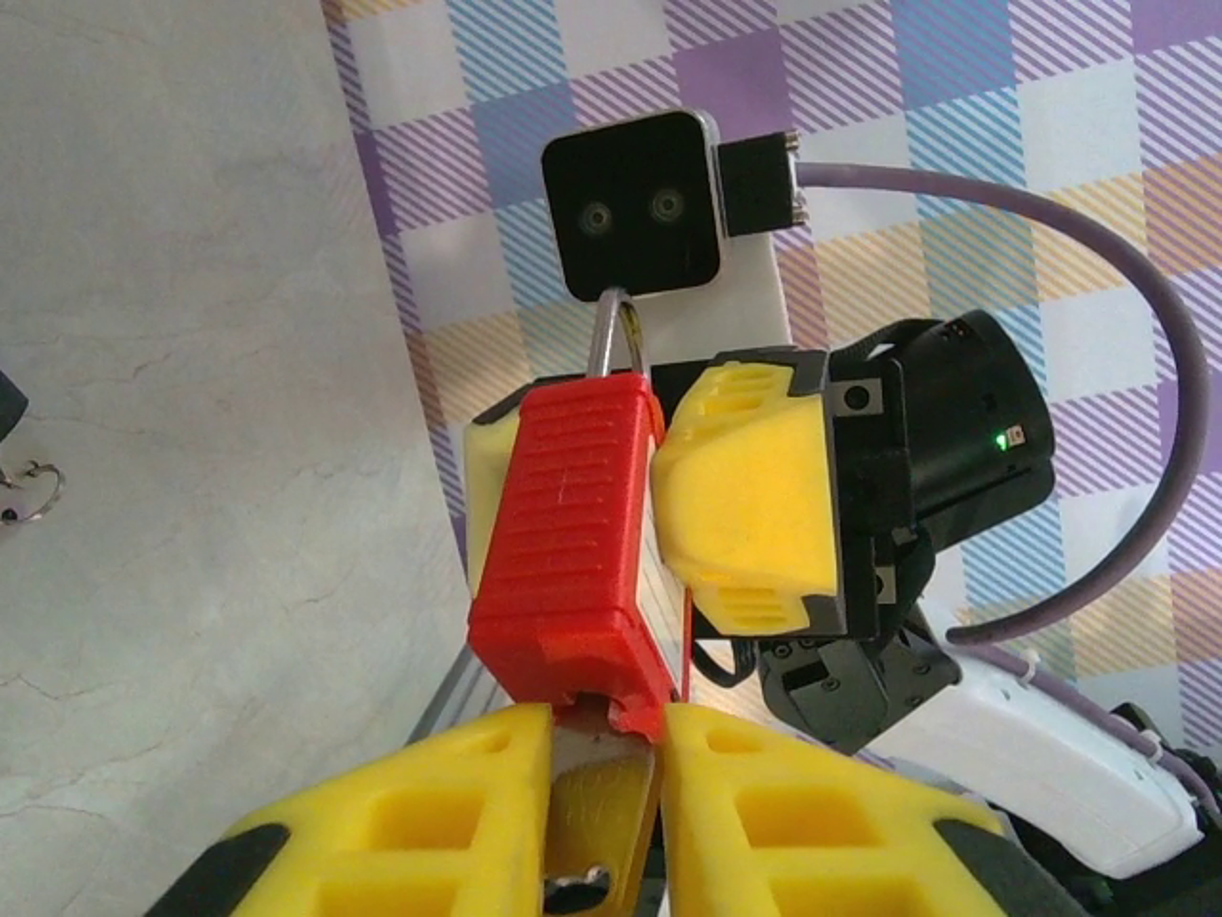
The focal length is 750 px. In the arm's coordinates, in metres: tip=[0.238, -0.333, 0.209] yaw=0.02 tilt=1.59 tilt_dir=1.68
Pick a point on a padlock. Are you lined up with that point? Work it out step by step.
Padlock: at (579, 610)
Where the gripper would land, going straight down: (606, 745)
Offset right in the picture: about -0.019 m
Offset up in the picture: about 0.000 m
Picture right, in the arm's axes = (cos(yaw), sin(yaw)) = (cos(0.02), sin(0.02)) = (1.000, 0.020)
Picture up, in the arm's axes = (-sin(yaw), cos(yaw)) = (-0.020, 1.000)
Move = offset right * picture right + offset up * picture up = -0.019 * (1.000, 0.020) + 0.000 * (-0.020, 1.000) = (-0.019, 0.000) m
New position = tip + move = (0.238, -0.333) + (-0.019, 0.000) = (0.219, -0.333) m
Distance to move = sqrt((-0.019)^2 + 0.000^2) = 0.019 m
Lined up (within 0.02 m)? 0.019 < 0.02, so yes
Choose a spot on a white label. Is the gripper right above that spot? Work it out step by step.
White label: at (659, 591)
Where the gripper would land, going straight down: (606, 745)
Offset right in the picture: about -0.010 m, ignoring height (the point only appears right of the landing spot because of the viewpoint)
Offset up in the picture: about 0.017 m
Picture right, in the arm's axes = (cos(yaw), sin(yaw)) = (cos(0.02), sin(0.02)) = (1.000, 0.020)
Picture up, in the arm's axes = (-sin(yaw), cos(yaw)) = (-0.020, 1.000)
Move = offset right * picture right + offset up * picture up = -0.010 * (1.000, 0.020) + 0.017 * (-0.020, 1.000) = (-0.010, 0.017) m
New position = tip + move = (0.238, -0.333) + (-0.010, 0.017) = (0.228, -0.316) m
Distance to move = sqrt((-0.010)^2 + 0.017^2) = 0.01972 m
Lined up (within 0.02 m)? 0.01972 < 0.02, so yes
